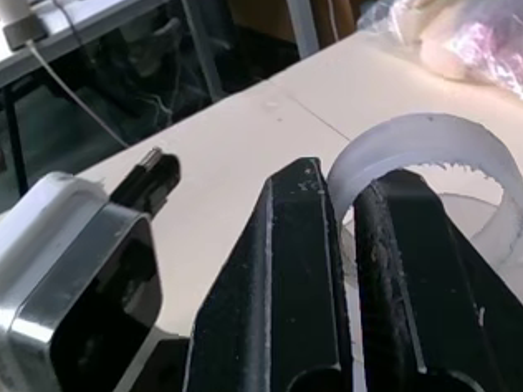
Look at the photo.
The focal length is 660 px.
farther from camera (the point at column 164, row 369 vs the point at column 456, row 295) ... point at column 164, row 369
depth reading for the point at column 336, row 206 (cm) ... 8.8
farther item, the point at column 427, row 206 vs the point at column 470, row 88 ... point at column 470, row 88
